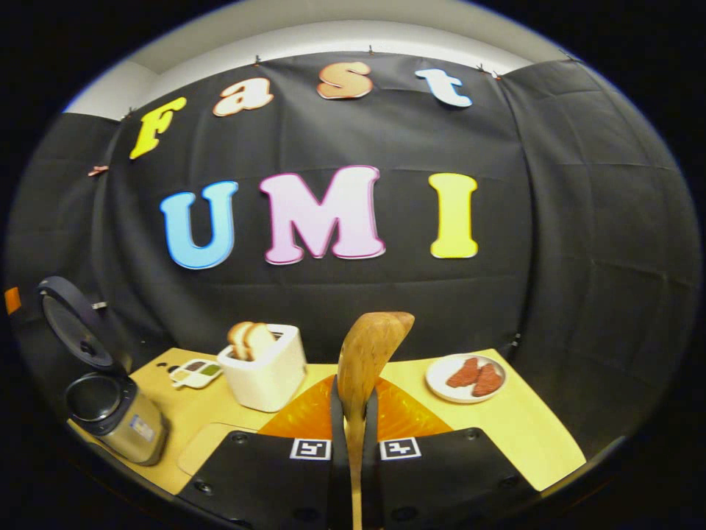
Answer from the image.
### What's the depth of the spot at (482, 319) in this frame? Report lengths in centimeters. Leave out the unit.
75.4

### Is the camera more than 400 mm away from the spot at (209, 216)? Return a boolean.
true

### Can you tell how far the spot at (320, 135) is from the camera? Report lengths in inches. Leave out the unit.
26.3

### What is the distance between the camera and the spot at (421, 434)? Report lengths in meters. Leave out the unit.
0.068

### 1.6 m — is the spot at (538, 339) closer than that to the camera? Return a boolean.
true

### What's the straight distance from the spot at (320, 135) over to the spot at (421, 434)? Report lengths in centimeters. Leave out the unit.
83.1

